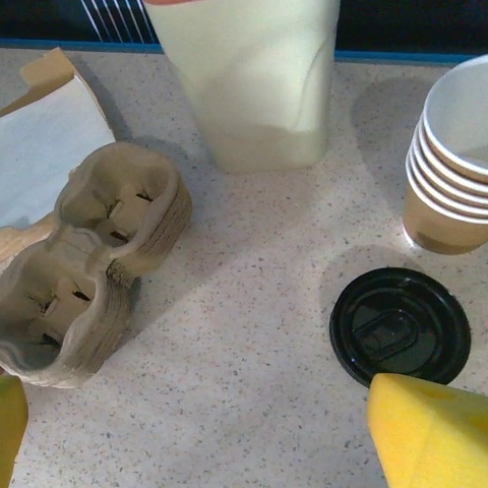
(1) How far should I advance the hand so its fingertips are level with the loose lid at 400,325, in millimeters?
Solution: Roughly 172 mm
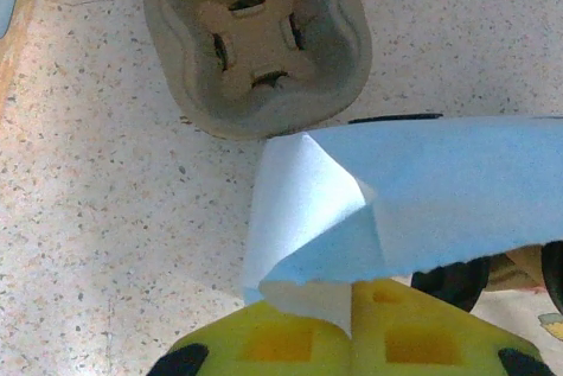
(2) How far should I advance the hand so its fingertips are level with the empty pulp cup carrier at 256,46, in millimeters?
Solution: Roughly 192 mm
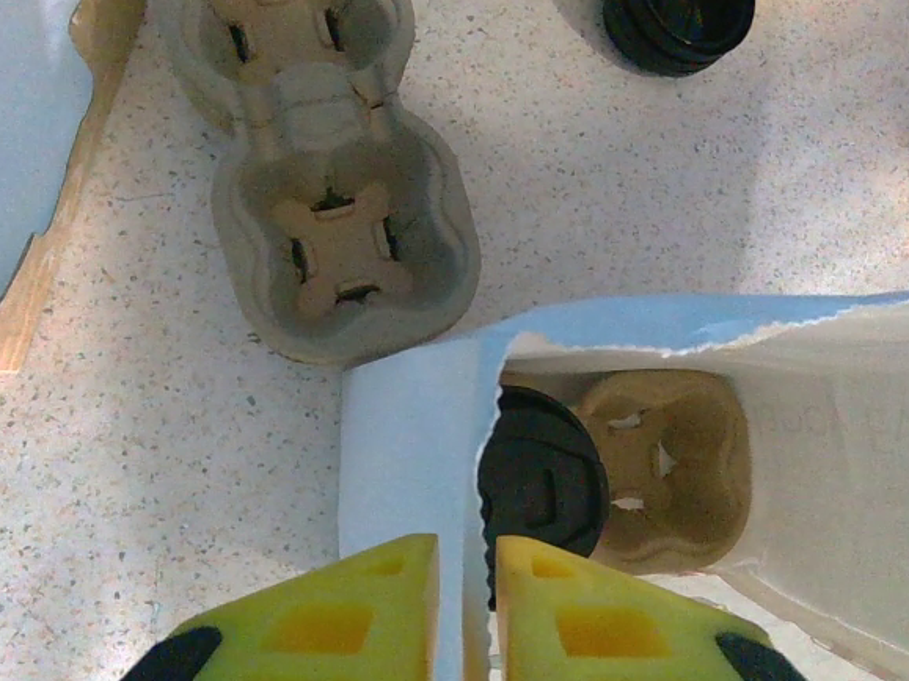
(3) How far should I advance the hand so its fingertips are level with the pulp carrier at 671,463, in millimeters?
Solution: Roughly 175 mm
